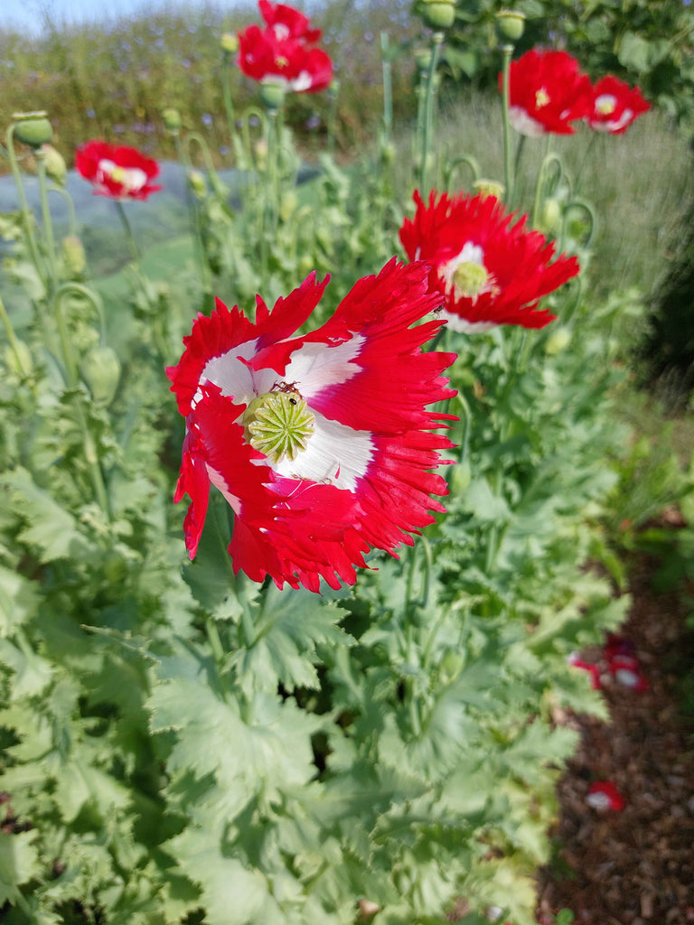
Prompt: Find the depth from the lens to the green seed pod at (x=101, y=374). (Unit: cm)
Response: Looks like 38.8 cm.

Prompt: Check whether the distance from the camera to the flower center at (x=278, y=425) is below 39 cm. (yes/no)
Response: yes

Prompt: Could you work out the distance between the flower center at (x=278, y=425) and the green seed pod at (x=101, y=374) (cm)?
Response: 14.3 cm or so.

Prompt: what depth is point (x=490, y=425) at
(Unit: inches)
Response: Somewhere near 19.1 in.

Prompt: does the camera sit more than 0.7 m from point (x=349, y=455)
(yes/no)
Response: no

